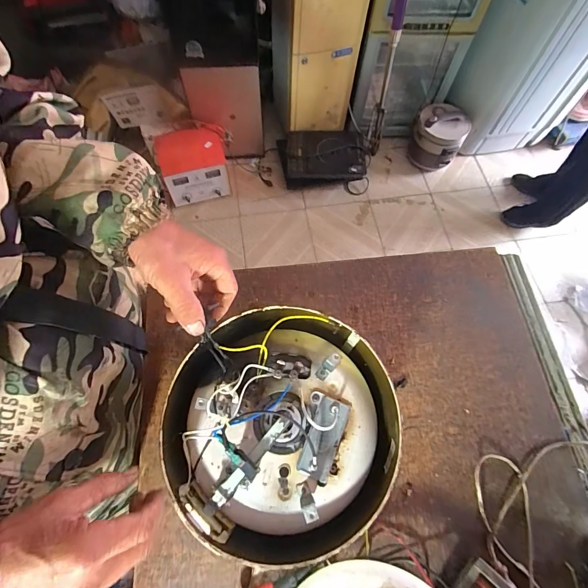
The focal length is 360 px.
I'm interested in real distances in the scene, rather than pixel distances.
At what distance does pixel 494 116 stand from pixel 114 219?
5.398 ft

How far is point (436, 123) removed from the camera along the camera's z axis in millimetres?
1412

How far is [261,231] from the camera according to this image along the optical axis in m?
1.495

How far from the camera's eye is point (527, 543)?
0.467 metres

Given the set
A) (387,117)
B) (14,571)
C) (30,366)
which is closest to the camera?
(14,571)

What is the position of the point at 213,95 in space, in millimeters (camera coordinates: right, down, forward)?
(-300, -740, 1298)

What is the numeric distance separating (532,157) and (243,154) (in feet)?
4.283

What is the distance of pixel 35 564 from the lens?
0.249 m

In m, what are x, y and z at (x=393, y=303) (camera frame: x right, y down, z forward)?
(0.158, 0.015, 0.568)

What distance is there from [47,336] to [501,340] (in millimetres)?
589

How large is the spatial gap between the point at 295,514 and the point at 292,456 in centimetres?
5.2

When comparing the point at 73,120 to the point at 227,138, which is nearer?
the point at 73,120

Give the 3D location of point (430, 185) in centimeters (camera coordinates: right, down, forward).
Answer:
(60.9, -48.7, 158.0)

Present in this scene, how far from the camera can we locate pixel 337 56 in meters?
1.270

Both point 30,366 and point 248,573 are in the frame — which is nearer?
point 30,366

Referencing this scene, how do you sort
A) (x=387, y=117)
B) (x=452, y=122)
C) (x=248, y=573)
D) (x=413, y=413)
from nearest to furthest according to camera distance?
1. (x=248, y=573)
2. (x=413, y=413)
3. (x=452, y=122)
4. (x=387, y=117)

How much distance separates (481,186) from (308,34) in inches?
38.28

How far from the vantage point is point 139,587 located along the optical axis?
0.435 metres

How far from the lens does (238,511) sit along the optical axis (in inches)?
14.29

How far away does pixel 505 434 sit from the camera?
0.506m

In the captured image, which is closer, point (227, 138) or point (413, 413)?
point (413, 413)

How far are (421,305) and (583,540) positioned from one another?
35.4cm

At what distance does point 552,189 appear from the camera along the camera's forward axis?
1432mm
